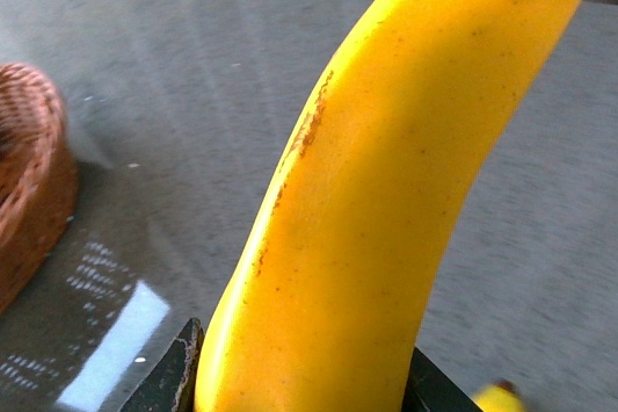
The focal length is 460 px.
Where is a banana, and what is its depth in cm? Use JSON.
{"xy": [314, 326], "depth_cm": 6.6}
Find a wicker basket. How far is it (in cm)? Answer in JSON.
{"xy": [26, 199], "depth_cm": 30.7}
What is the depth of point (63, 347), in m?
0.306
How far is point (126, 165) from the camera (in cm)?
38.6
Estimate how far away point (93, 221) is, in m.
0.361
